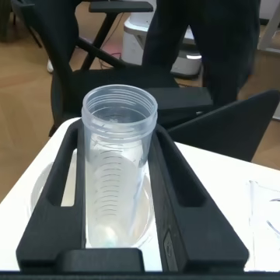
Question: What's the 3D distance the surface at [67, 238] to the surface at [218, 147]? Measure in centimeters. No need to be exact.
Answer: ~50 centimeters

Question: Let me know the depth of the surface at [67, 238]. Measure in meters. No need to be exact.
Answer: ~0.07 meters

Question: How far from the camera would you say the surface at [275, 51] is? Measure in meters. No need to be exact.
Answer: ~2.28 meters

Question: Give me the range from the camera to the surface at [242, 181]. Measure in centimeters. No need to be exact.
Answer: ~29 centimeters

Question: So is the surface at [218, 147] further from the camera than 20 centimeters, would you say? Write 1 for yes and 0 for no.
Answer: 1

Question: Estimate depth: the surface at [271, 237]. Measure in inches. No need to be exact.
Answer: ~7 inches

